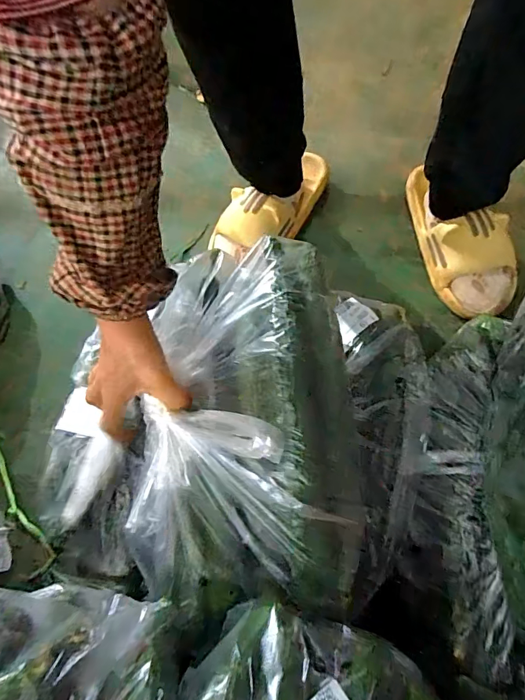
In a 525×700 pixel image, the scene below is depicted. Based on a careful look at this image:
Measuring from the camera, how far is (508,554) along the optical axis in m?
0.342

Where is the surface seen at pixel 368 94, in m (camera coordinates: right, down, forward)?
(0.197, -0.478, 0.785)

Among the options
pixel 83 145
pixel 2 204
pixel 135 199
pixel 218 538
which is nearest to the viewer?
pixel 83 145

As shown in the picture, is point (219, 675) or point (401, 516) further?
point (401, 516)

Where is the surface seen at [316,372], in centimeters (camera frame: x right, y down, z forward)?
(4.2, 1.7, 32.7)

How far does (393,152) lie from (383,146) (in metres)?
0.021

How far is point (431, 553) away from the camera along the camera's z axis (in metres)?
0.390

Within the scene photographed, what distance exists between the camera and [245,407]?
1.097ft

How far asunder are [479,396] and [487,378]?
2.1cm

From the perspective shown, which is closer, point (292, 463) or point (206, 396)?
point (292, 463)

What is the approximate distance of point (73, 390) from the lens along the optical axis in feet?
1.599

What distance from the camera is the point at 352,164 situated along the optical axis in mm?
699

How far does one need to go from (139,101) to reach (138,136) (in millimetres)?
20

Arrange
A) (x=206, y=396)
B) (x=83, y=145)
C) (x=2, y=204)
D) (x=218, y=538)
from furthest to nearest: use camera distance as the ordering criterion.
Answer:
(x=2, y=204) > (x=206, y=396) > (x=218, y=538) > (x=83, y=145)

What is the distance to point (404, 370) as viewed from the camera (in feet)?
1.550

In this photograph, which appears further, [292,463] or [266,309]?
[266,309]

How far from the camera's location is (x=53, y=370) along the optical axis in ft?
1.929

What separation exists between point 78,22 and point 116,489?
14.67 inches

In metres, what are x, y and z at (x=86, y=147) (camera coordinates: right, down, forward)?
(-0.101, -0.117, 0.242)

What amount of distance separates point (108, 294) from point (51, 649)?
220mm

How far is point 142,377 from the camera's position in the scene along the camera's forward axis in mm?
350

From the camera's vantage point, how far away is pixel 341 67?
0.848 meters

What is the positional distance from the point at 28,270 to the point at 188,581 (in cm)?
54.0
